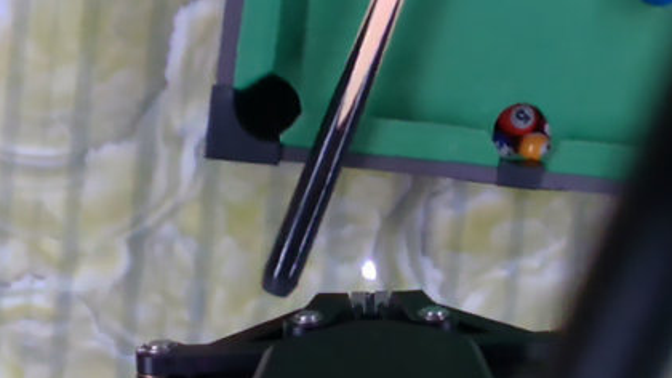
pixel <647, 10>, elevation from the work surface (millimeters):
54
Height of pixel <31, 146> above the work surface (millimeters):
0
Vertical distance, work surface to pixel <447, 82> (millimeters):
54
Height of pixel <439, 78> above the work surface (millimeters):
54
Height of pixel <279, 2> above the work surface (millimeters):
73
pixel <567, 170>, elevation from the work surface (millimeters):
71
